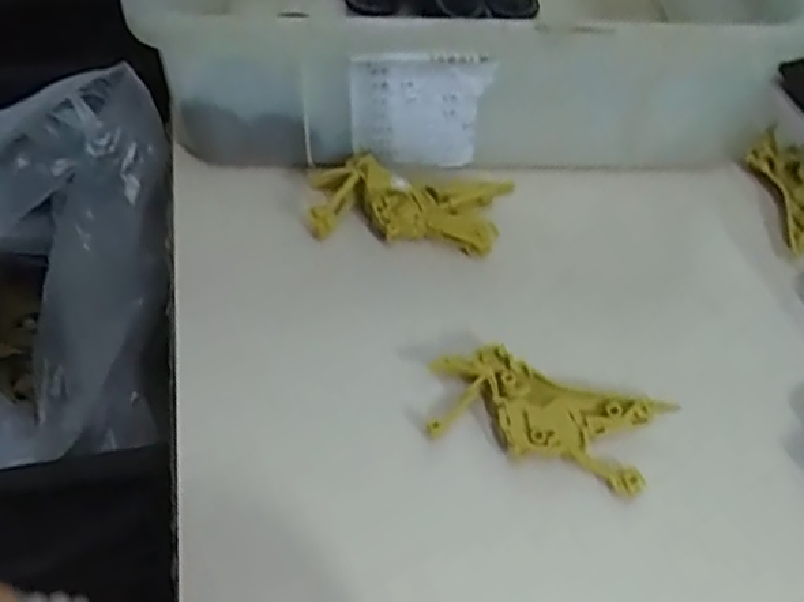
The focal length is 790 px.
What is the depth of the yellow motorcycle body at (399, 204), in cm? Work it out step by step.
Opposite edges: (311, 170), (509, 192)
Physical size ≈ 10.6 cm
Size in the image = √((509 − 311)² + (192 − 170)²) = 199 px
Distance = focal length × physical size ÷ size in the image = 790 × 10.6 ÷ 199 = 42.1 cm
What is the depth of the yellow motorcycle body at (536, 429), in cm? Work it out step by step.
Opposite edges: (434, 359), (645, 423)
Physical size ≈ 9.6 cm
Size in the image = √((645 − 434)² + (423 − 359)²) = 220 px
Distance = focal length × physical size ÷ size in the image = 790 × 9.6 ÷ 220 = 34.5 cm
